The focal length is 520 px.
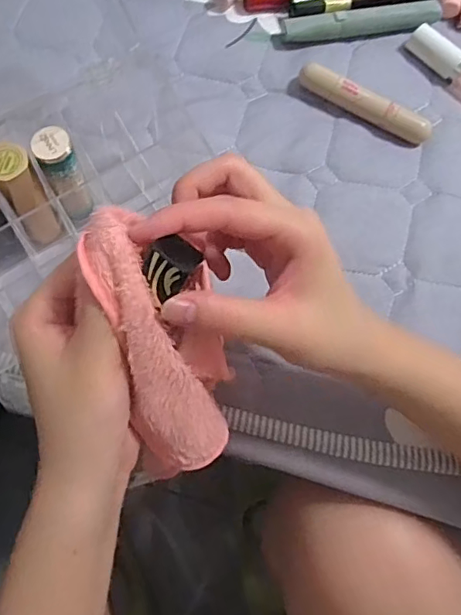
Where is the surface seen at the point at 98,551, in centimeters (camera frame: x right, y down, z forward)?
(-6.0, 10.7, 24.5)

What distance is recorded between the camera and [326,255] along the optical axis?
239mm

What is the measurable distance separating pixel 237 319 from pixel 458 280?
209mm

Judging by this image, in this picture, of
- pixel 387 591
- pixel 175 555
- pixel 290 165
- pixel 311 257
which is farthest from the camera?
pixel 175 555

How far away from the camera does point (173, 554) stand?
75.9cm

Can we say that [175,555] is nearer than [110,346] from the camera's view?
No

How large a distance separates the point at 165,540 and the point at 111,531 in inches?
21.84

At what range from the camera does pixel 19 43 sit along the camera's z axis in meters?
0.38

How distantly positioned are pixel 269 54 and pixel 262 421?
27.8cm

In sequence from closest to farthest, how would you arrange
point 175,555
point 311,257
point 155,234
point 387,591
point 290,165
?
point 155,234 < point 311,257 < point 387,591 < point 290,165 < point 175,555

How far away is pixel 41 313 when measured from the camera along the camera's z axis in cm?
22.7

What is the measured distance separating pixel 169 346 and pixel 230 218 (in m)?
0.06

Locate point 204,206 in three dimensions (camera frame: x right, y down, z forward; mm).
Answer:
(-11, -43, 216)

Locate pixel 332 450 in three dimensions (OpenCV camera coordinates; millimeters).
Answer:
(59, 83, 337)

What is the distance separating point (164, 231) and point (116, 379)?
0.215 feet

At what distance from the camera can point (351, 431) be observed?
0.34m

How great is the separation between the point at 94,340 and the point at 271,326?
0.241 feet

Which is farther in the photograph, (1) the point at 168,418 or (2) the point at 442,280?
(2) the point at 442,280

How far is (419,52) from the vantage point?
406mm

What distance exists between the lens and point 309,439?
33.5 cm

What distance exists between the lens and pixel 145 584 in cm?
74.0

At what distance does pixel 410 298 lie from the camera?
35.6 cm

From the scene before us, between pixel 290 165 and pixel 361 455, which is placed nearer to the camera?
pixel 361 455
